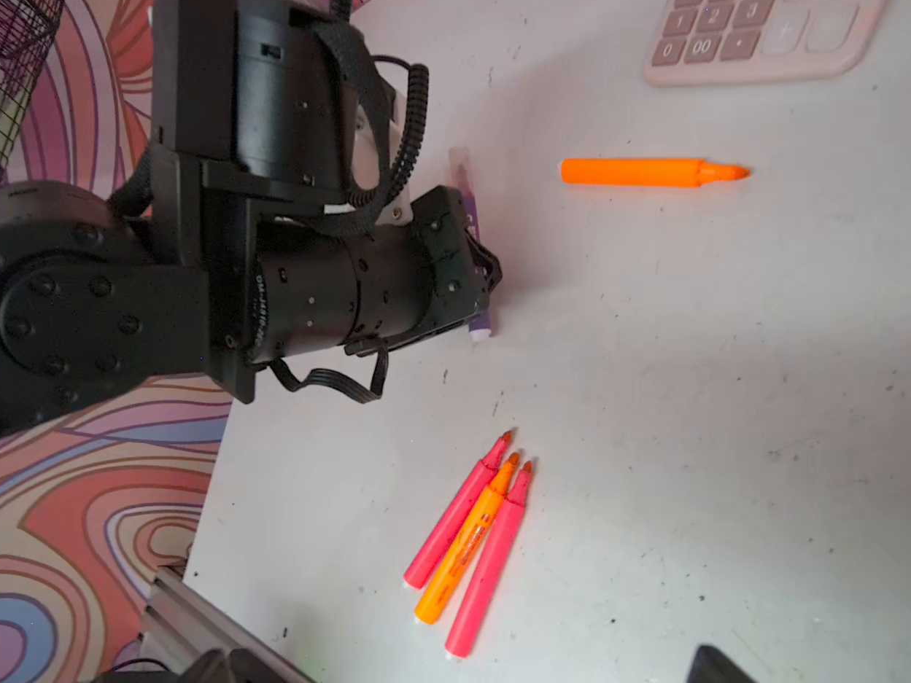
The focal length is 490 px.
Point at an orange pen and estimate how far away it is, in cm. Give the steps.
Location: (448, 577)
Endpoints: (422, 621), (519, 455)
Size in pixels = √((519 − 422)² + (621 − 455)²) = 192 px
True size ≈ 11.8 cm
Distance = focal length × true size / size in pixels = 490 × 11.8 / 192 = 30.1 cm
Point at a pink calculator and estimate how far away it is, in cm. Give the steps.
Location: (759, 19)
Endpoints: (660, 22), (877, 22)
Size in pixels = 877 − 660 = 217 px
True size ≈ 11.6 cm
Distance = focal length × true size / size in pixels = 490 × 11.6 / 217 = 26.2 cm
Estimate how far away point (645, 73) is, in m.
0.320
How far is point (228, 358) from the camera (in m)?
0.201
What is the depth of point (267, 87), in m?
0.163
